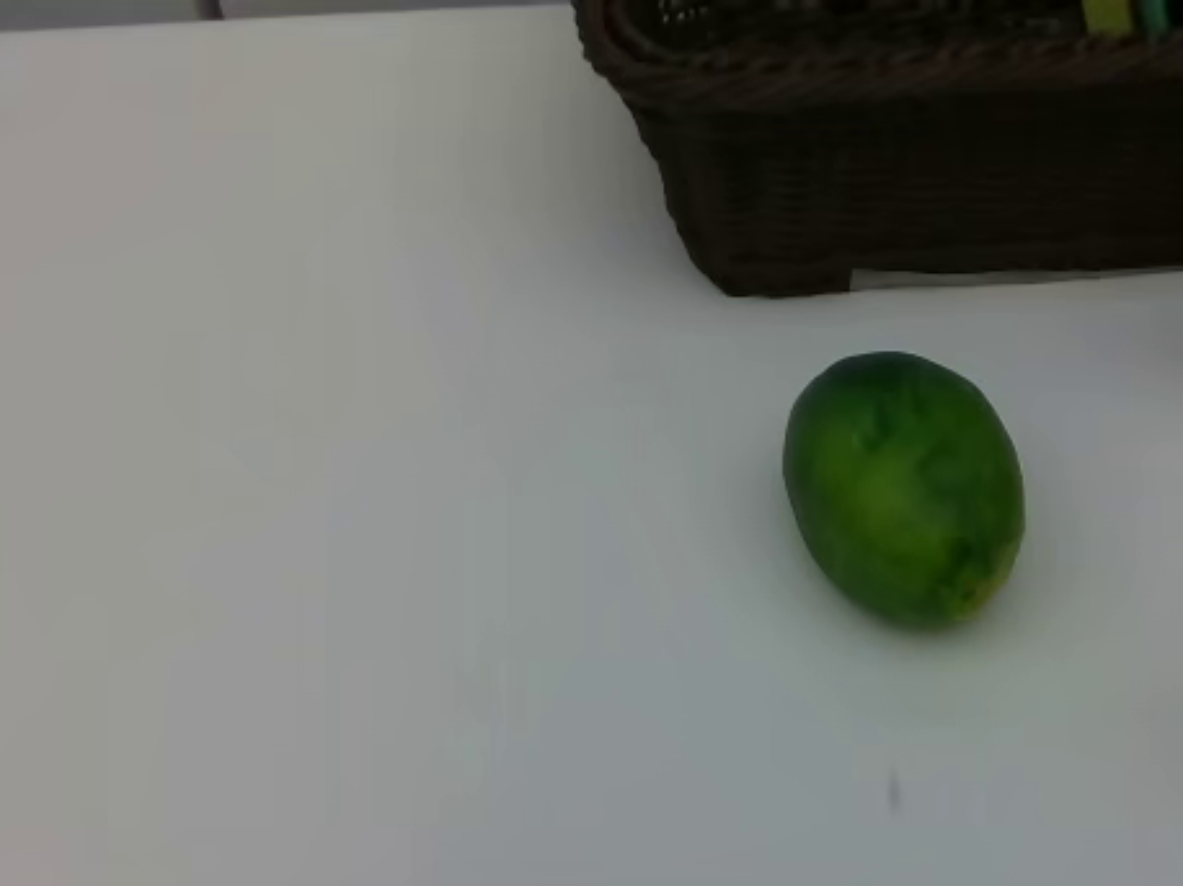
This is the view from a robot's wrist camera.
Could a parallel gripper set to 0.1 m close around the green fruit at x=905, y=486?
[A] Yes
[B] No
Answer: A
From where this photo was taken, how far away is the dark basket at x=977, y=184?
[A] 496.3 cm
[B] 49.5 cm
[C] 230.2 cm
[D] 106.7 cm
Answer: B
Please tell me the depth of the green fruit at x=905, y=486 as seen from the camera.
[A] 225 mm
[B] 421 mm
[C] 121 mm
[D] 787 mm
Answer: B
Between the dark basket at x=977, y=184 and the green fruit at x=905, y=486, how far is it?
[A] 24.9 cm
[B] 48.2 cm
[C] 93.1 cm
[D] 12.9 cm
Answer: D
